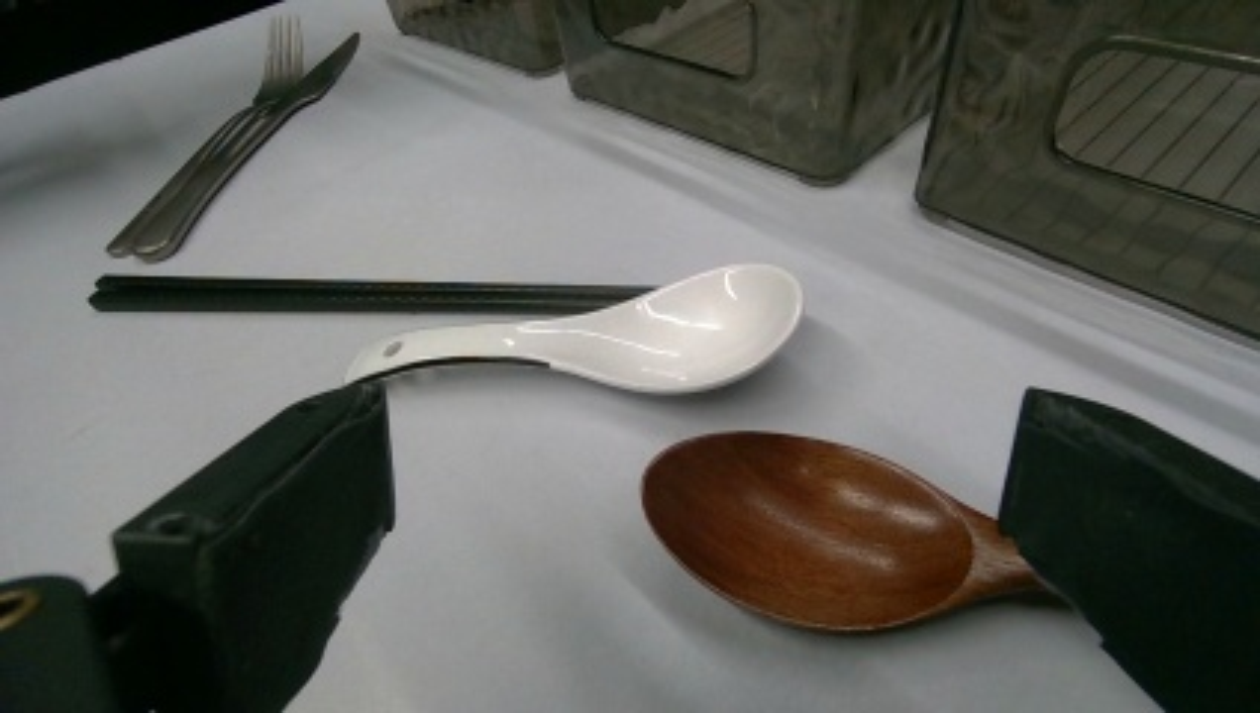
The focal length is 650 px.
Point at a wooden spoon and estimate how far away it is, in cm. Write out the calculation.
Pixel: (809, 527)
Edge pixels: (821, 632), (861, 452)
Size in pixels = √((861 − 821)² + (632 − 452)²) = 184 px
Physical size ≈ 3.8 cm
Distance from the camera = focal length × physical size ÷ size in pixels = 650 × 3.8 ÷ 184 = 13.4 cm
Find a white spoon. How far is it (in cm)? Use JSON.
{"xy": [610, 343], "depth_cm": 17.5}
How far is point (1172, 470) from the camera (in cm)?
6.3
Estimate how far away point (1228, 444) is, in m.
0.138
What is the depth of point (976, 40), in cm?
16.6
